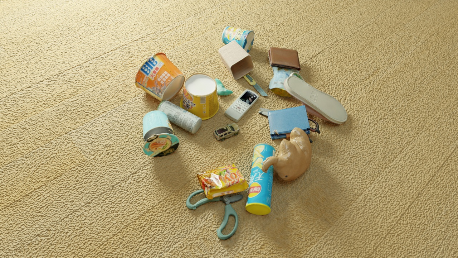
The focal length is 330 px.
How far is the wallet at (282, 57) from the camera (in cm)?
129.2
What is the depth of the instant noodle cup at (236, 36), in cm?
133.4
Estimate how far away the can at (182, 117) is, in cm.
109.1
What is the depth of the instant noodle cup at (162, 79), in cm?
112.6
